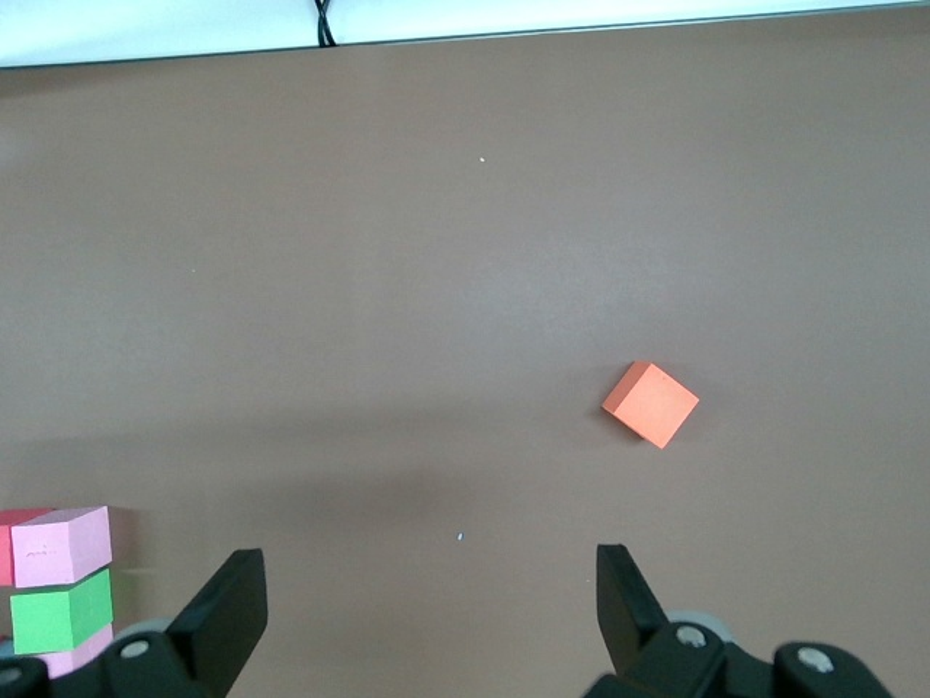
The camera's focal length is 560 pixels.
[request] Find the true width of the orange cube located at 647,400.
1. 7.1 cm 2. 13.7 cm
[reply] 1
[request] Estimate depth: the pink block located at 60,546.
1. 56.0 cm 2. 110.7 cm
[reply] 1
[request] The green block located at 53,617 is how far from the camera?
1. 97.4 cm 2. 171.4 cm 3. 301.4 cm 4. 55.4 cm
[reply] 4
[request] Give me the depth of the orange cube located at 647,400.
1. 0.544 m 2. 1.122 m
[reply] 1
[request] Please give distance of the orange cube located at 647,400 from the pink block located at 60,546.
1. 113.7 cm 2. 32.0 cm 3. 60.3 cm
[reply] 3
